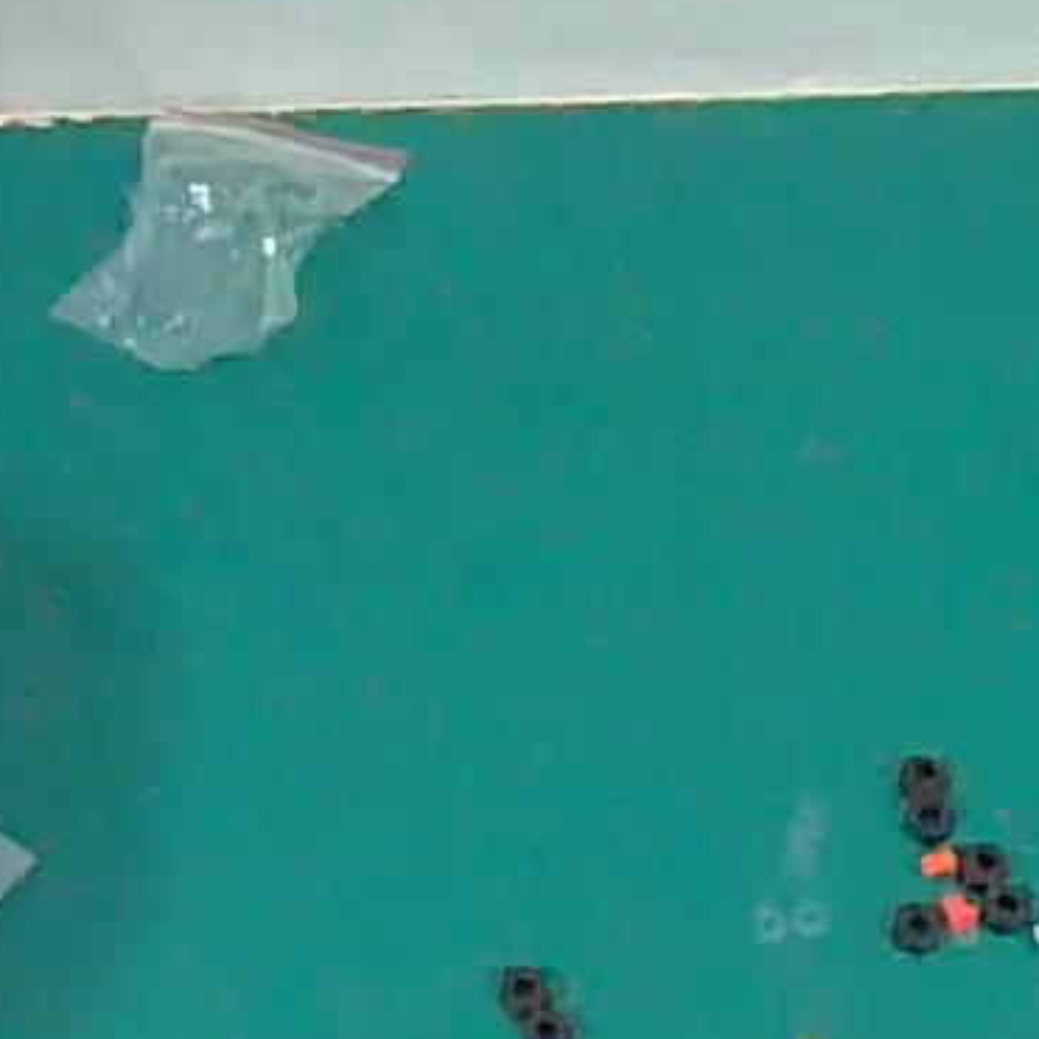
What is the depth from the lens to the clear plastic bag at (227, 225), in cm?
47.4
